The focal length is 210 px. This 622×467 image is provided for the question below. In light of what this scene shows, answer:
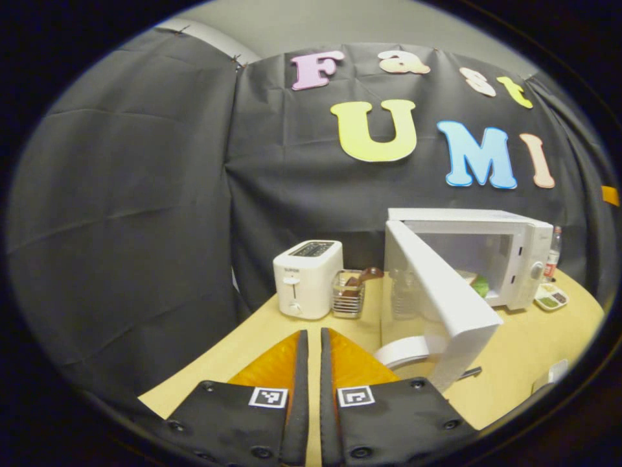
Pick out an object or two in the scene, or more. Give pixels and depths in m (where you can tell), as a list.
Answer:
- table (258, 337): 0.409 m
- microwave (517, 243)

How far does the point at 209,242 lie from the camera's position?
77.4cm

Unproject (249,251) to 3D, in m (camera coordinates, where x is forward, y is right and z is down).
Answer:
(0.922, -0.282, 0.093)

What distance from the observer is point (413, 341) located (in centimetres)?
11.6

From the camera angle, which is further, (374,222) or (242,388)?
(374,222)

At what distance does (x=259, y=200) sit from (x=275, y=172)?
0.151 m

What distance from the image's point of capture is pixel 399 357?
106 millimetres

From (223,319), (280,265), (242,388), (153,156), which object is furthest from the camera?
(223,319)

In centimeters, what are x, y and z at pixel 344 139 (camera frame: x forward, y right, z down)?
(73.6, 13.1, -42.0)

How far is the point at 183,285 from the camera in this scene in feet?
2.110

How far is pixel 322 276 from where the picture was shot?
46.9 centimetres

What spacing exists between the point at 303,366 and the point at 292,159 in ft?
2.709

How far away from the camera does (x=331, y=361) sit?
0.319 ft

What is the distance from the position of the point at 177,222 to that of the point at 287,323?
0.554m

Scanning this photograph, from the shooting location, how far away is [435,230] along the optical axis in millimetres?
376

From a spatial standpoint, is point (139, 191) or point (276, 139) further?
point (276, 139)

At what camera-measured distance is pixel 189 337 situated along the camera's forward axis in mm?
612

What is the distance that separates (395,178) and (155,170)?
88.3 cm
